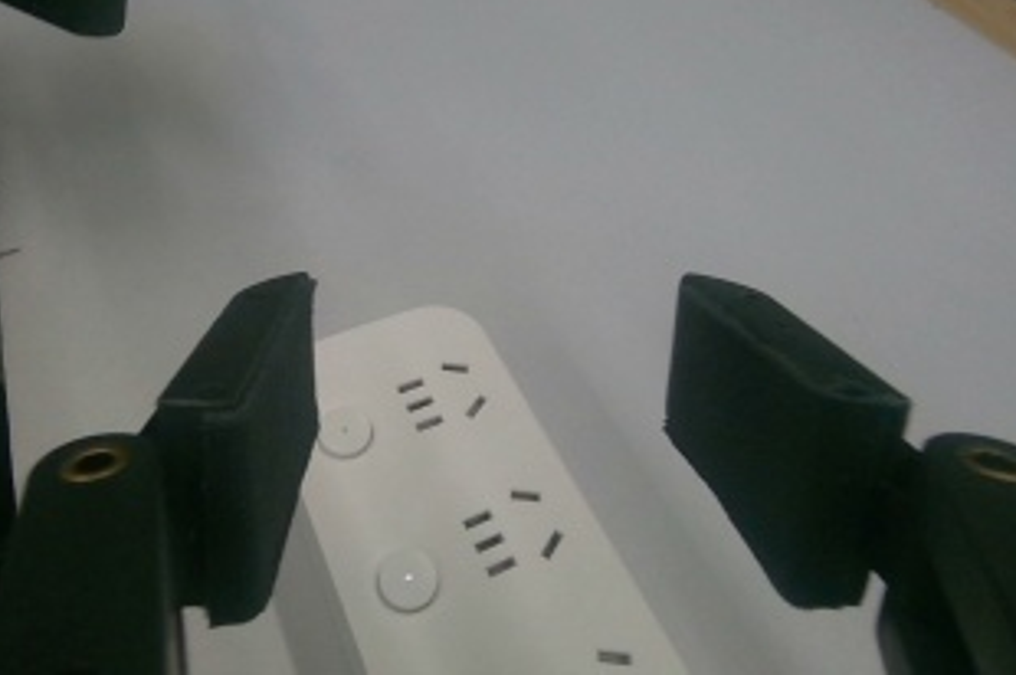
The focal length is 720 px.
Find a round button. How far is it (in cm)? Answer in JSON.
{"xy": [408, 578], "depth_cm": 17.1}
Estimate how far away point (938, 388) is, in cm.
25.4
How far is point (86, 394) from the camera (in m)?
0.232
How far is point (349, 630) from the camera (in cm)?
16.7
